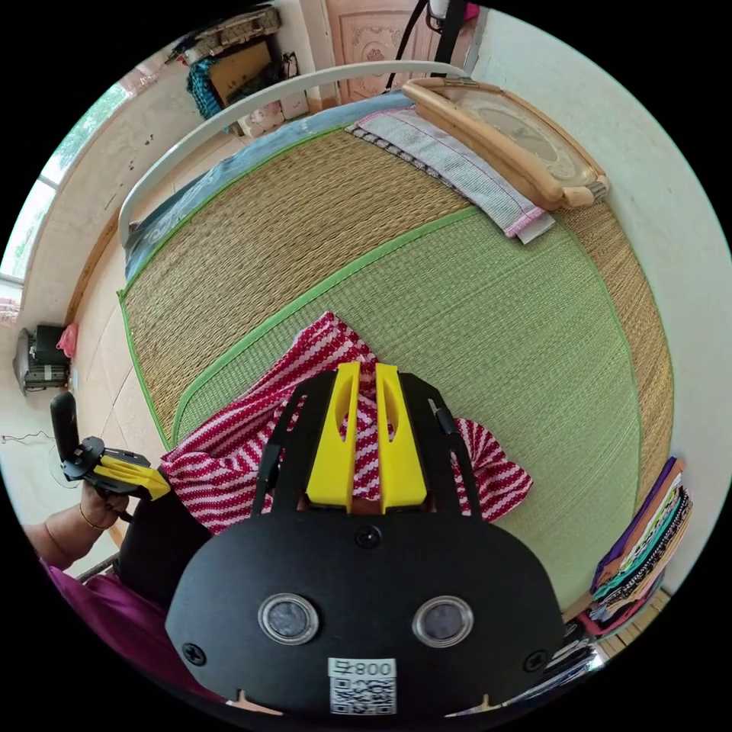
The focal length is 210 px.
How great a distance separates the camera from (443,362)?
9.73 inches

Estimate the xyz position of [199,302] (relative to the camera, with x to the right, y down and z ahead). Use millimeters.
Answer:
(-252, -103, 248)

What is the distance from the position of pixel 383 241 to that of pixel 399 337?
12.6 cm

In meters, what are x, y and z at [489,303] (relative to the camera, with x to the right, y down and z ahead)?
(0.154, -0.088, 0.242)

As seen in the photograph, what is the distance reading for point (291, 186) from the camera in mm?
237

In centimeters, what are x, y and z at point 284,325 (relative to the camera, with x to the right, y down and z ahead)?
(-10.6, -5.8, 24.8)

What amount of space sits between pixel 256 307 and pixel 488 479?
366mm

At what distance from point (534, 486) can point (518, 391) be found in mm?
167

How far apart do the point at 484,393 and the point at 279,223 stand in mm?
359

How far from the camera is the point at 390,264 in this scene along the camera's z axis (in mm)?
243

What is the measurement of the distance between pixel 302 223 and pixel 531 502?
0.54 metres

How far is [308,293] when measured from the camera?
24.6 centimetres

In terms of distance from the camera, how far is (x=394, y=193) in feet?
0.78

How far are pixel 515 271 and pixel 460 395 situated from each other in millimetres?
191

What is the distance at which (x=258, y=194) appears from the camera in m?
0.24

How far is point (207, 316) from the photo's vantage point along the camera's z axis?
0.818 feet

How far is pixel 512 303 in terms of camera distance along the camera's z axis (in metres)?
0.24

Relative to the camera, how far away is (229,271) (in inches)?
9.68
